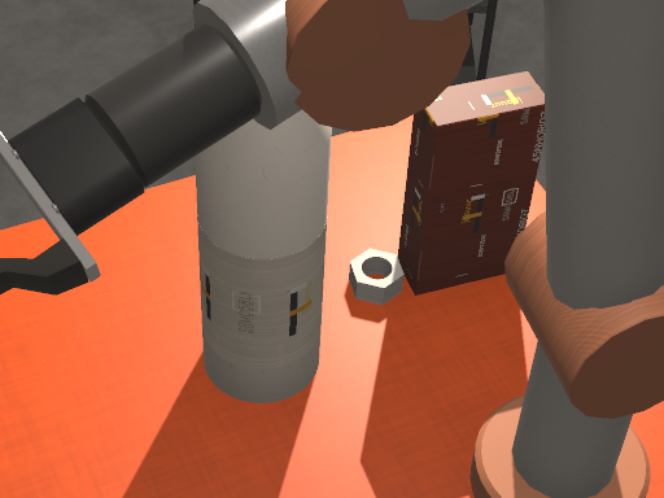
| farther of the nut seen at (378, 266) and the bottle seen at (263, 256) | the nut |
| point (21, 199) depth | 241.9 cm |
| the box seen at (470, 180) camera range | 100.4 cm |
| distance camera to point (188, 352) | 103.1 cm |
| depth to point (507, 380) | 102.4 cm |
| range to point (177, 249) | 110.5 cm |
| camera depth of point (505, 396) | 101.4 cm |
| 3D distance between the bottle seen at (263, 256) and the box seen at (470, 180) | 19.6 cm |
